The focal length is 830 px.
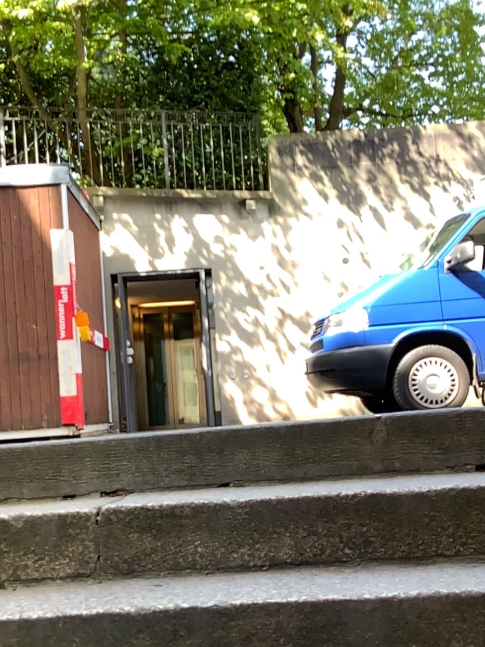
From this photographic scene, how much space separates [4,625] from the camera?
1630mm

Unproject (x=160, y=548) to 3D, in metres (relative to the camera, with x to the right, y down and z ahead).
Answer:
(-0.19, 0.52, 1.90)

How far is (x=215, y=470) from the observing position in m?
2.23

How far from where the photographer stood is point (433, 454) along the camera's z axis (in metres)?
2.15

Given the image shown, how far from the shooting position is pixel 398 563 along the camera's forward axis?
1.82 metres

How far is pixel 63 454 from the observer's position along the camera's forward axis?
2.30 meters

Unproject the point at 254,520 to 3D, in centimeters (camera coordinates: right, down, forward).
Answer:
(3, 46, 189)

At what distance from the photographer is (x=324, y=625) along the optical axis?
1.55 meters

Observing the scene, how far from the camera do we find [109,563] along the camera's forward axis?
6.27ft

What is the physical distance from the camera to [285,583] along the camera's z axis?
169cm

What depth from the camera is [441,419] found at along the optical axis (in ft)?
7.20

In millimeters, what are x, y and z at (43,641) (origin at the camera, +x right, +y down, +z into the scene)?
(-395, 632, 1617)
